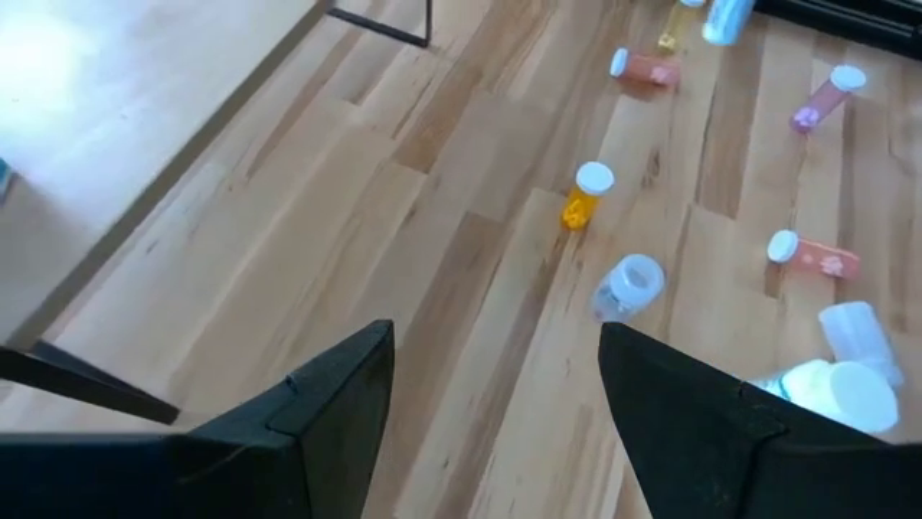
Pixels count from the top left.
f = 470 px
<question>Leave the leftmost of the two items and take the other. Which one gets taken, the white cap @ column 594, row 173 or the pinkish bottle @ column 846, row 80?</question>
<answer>the pinkish bottle</answer>
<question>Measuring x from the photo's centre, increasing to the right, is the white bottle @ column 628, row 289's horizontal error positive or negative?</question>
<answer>positive</answer>
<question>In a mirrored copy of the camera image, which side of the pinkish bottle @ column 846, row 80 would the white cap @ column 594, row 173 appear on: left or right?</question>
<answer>right</answer>
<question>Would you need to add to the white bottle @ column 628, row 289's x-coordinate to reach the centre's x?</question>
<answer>no</answer>
